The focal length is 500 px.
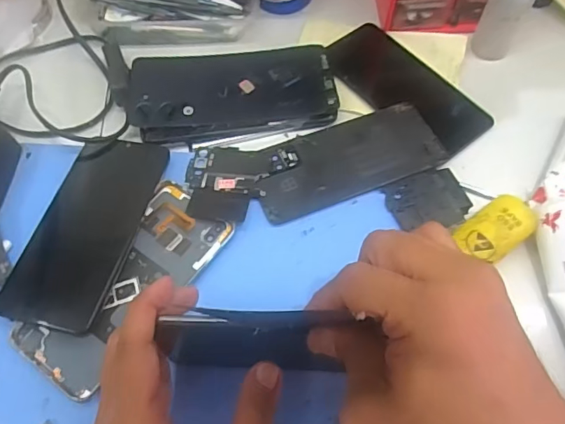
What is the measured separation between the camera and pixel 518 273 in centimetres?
38.5

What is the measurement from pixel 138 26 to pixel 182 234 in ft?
0.719

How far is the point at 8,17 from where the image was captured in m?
0.462

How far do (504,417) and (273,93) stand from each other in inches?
12.47

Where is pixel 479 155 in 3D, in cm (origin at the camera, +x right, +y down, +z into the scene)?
(16.7, -4.8, 42.6)

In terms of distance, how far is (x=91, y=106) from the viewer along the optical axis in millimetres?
455

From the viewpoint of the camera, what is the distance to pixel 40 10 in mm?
493

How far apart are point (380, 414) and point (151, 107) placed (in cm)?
31.9

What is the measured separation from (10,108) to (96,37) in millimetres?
102

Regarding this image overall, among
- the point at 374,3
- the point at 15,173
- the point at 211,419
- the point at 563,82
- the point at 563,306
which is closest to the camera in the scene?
the point at 211,419

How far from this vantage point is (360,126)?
0.429m

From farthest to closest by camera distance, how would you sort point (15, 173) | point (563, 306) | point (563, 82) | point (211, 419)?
point (563, 82) → point (15, 173) → point (563, 306) → point (211, 419)

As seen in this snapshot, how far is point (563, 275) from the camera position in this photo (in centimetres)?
35.6

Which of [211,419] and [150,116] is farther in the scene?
[150,116]

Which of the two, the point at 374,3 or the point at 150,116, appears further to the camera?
the point at 374,3

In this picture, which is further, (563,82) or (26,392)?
(563,82)

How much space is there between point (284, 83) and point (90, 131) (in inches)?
6.71

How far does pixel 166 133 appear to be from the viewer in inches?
16.70

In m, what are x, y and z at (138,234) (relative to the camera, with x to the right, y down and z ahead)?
(-0.107, 0.016, 0.376)

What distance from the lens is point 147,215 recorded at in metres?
0.383

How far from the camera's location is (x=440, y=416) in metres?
0.195

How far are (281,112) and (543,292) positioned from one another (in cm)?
24.7

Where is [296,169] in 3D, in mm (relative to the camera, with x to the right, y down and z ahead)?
(11, -34, 407)
